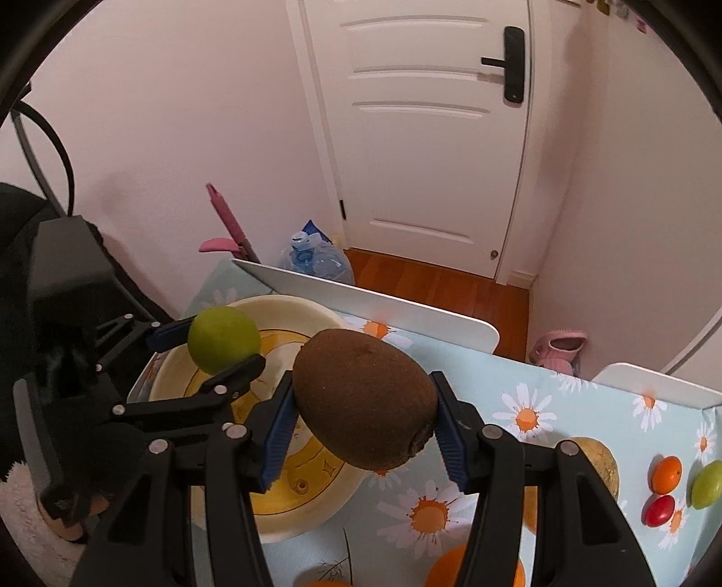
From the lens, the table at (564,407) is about 16.8 cm away.
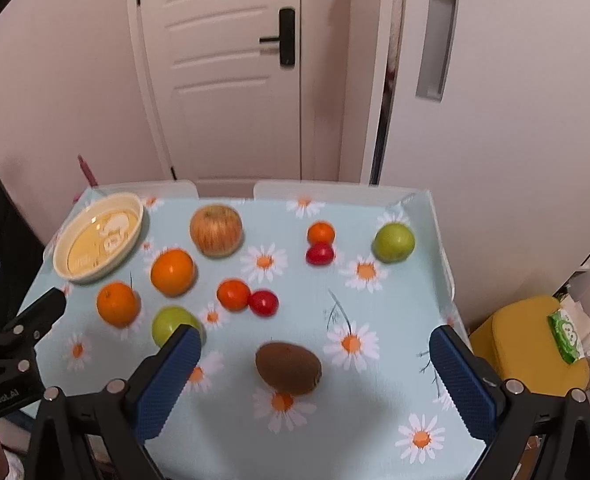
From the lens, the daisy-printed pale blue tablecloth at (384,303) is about 30.3 cm away.
